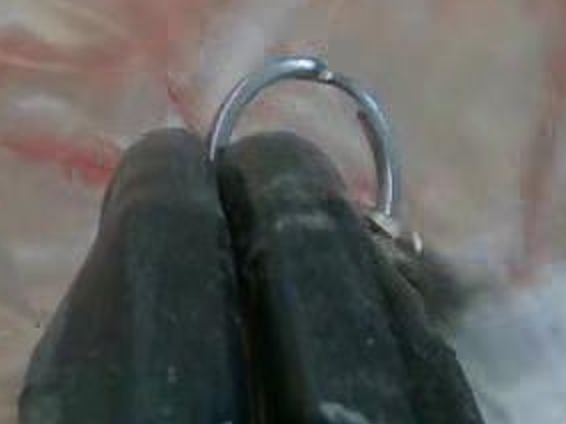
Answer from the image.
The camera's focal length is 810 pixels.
<question>the camera and the spot at pixel (235, 297) more than 8.6 cm apart? Reply YES or NO.</question>
<answer>NO.</answer>
<question>the camera and the spot at pixel (499, 41) more than 30 cm apart? Reply YES or NO.</question>
<answer>YES.</answer>
<question>the camera and the spot at pixel (323, 293) more than 8.7 cm apart? Reply YES or NO.</question>
<answer>NO.</answer>
<question>the camera and the spot at pixel (171, 113) more than 50 cm apart? Reply YES or NO.</question>
<answer>NO.</answer>
<question>the camera and the spot at pixel (511, 189) more than 30 cm apart? Reply YES or NO.</question>
<answer>YES.</answer>
<question>the camera and the spot at pixel (409, 71) more than 87 cm apart? Reply YES or NO.</question>
<answer>NO.</answer>
<question>Depth of the spot at pixel (545, 397) from the viewer? In cm, please.</question>
<answer>93.2</answer>
<question>What's the straight distance from the spot at pixel (409, 71) over to the spot at pixel (323, 293)? In cm, please.</question>
<answer>40.9</answer>
